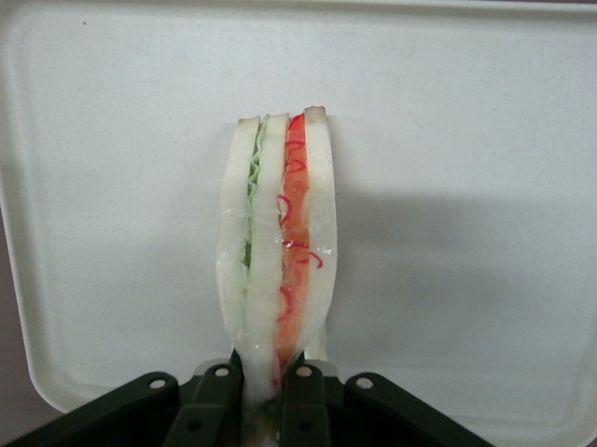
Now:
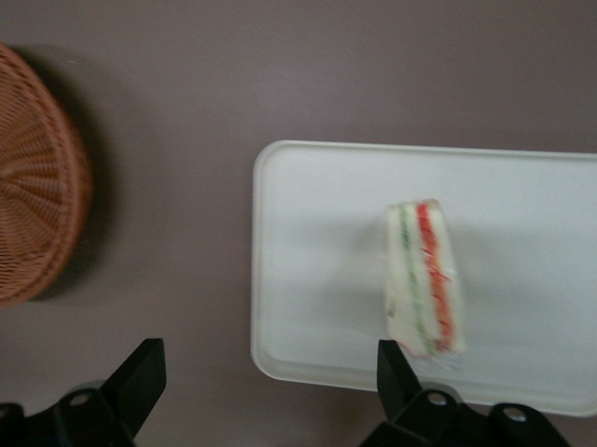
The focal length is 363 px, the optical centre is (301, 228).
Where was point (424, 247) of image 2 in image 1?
[284, 194]
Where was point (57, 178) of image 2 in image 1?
out of view
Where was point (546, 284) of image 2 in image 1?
[499, 257]
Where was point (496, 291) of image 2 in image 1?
[420, 269]
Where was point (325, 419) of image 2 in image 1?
out of view
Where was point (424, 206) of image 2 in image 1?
[294, 120]
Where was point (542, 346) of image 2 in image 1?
[490, 356]
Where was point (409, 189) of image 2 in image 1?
[267, 89]
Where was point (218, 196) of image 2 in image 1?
out of view
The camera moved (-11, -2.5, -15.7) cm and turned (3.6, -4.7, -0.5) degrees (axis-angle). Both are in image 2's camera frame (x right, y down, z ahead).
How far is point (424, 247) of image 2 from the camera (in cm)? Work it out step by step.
Match in image 1: (284, 194)
Lens distortion: small
With the camera's turn undone = (284, 194) rotated by (-3.6, 4.7, 0.5) degrees = (314, 217)
Parallax in x = 314 - 424 = -110 px
Pixels from centre = 314 - 301 = 13 px
Depth = (focal length × move right - pixels from centre × move ahead) / parallax = (363 × (-11) - 13 × (-15.7)) / (-110) = (-3993 - (-204.1)) / (-110) = -3788.9 / (-110) = 34.4 cm
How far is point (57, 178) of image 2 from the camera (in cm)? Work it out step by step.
Match in image 1: out of view, so can't triangulate
Depth ≈ 39.4 cm
